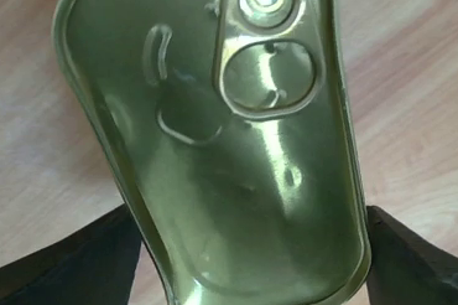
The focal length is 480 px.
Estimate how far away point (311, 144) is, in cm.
10.7
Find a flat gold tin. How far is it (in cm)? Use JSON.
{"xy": [211, 120], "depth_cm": 10.1}
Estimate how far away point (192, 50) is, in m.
0.095
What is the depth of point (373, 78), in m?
0.161
